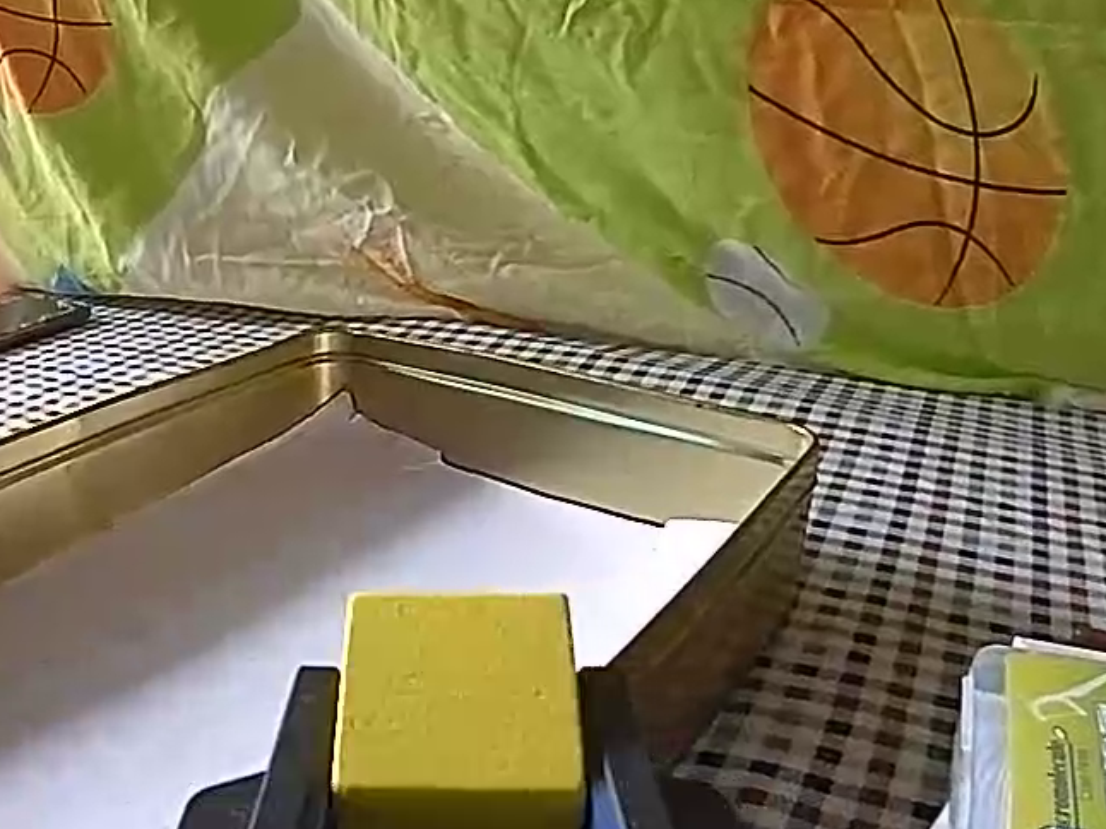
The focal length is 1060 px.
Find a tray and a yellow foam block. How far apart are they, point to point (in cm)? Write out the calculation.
Tray: at (12, 502), depth ≈ 29.9 cm
Yellow foam block: at (459, 781), depth ≈ 9.6 cm
Gap across the image ≈ 13.3 cm
Depth gap = 29.9 − 9.6 = 20.3 cm
Total distance = √(gap across the image² + depth gap²) = √(13.3² + 20.3²) = 24.3 cm
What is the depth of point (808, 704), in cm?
25.7
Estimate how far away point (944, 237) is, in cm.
44.0
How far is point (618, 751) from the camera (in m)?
0.100
